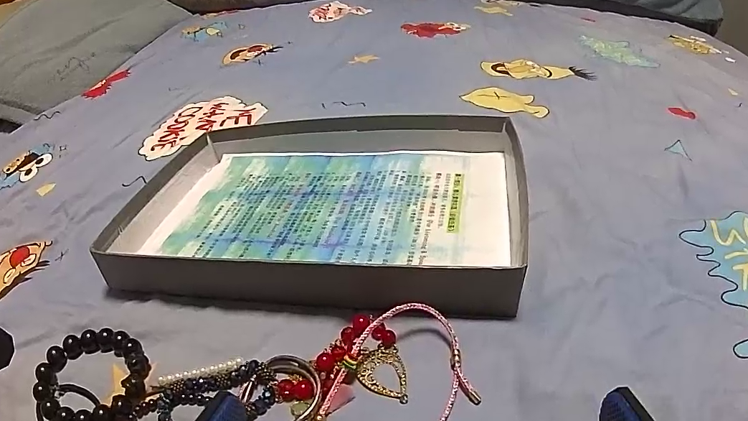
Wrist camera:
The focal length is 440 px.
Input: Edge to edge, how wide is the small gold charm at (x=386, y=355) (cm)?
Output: about 2.5 centimetres
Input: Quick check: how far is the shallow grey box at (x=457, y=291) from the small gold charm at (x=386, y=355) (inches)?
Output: about 2.0 inches
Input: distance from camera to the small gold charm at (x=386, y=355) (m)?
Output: about 0.221 metres
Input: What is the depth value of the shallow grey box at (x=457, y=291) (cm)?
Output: about 22.9 centimetres
